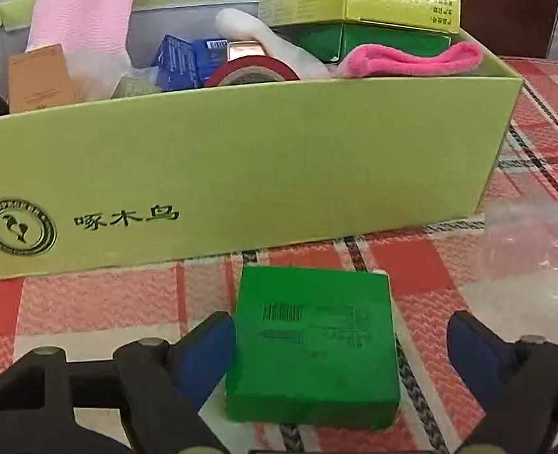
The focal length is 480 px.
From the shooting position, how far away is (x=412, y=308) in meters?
0.208

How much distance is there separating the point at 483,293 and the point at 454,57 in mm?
112

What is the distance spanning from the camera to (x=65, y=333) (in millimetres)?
195

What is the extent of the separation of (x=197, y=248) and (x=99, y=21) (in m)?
0.154

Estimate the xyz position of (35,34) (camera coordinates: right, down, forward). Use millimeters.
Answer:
(-155, -115, 251)

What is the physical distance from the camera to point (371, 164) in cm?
20.9

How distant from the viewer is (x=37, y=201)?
18.5 cm

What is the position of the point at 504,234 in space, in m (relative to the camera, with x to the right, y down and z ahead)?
(0.125, 0.005, 0.245)

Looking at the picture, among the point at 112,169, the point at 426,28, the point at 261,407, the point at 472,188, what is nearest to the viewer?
the point at 261,407

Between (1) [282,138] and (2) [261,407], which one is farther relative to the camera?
(1) [282,138]

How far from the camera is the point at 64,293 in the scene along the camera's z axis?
21.0cm

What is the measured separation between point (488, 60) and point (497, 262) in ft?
0.343

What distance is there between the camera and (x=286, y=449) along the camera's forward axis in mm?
160

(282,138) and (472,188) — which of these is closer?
(282,138)

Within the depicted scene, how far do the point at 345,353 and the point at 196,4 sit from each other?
9.47 inches

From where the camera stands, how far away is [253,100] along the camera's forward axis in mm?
175

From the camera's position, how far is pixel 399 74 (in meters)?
0.179

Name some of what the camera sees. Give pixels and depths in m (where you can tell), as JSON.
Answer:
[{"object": "pink cloth", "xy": [84, 12], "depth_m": 0.254}, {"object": "red tape roll", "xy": [251, 73]}, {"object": "blue pack", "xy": [187, 60], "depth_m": 0.252}, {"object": "small green box", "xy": [313, 340], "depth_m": 0.172}, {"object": "lime green box", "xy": [219, 167], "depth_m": 0.193}, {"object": "yellow carton", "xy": [367, 2], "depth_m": 0.191}]
